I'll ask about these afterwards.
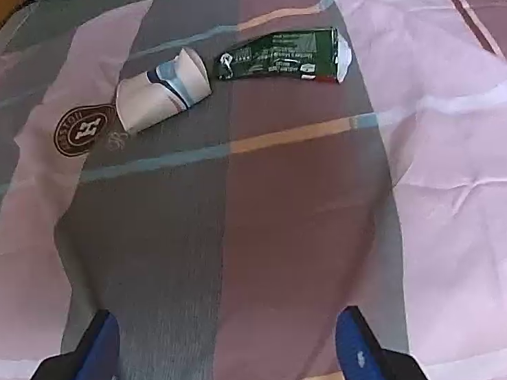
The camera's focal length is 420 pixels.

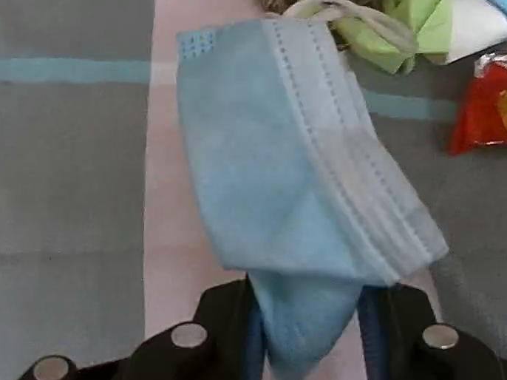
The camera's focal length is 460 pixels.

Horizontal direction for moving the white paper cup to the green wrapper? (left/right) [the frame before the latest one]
right
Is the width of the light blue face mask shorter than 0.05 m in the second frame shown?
yes
